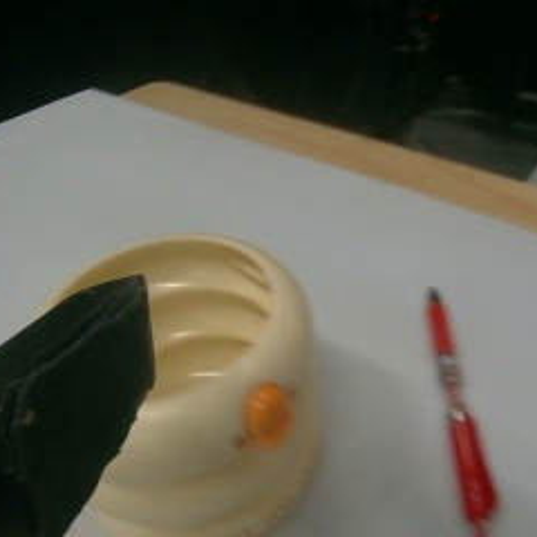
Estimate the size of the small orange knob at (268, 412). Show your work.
True span ≈ 1.9 cm
Edges: (264, 445), (272, 383)
Span in pixels = √((272 - 264)² + (445 - 383)²) = 63 px
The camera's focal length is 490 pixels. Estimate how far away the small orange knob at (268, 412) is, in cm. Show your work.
Depth = focal length · true span / span in pixels = 490 · 1.9 / 63 = 14.8 cm
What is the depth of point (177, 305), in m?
0.215
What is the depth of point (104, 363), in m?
0.069
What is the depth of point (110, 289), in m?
0.079
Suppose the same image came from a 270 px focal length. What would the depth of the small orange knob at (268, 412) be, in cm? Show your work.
Depth = focal length · true span / span in pixels = 270 · 1.9 / 63 = 8.1 cm
